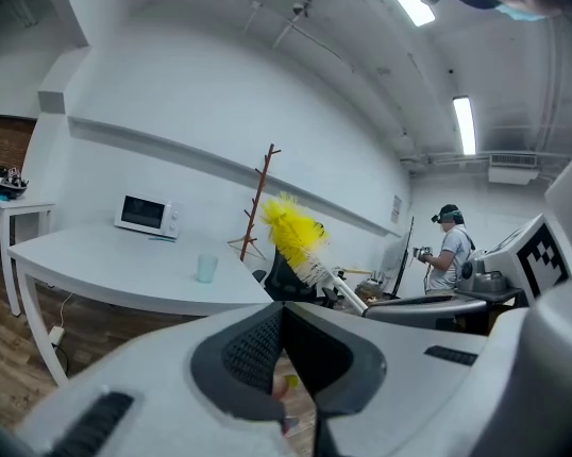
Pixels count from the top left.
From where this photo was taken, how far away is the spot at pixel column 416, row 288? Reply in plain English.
Relative to the camera, the spot at pixel column 416, row 288 sits at a depth of 284.5 cm.
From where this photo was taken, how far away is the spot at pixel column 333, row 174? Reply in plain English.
Relative to the camera, the spot at pixel column 333, row 174 sits at a depth of 192.3 cm.
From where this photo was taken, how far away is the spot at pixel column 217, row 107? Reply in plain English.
Relative to the camera, the spot at pixel column 217, row 107 sits at a depth of 115.3 cm.
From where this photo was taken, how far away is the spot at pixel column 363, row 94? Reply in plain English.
Relative to the camera, the spot at pixel column 363, row 94 sits at a depth of 173.2 cm.
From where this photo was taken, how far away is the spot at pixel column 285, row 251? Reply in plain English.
Relative to the camera, the spot at pixel column 285, row 251 sits at a depth of 16.9 cm.
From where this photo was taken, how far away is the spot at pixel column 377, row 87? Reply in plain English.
Relative to the camera, the spot at pixel column 377, row 87 sits at a depth of 157.7 cm.
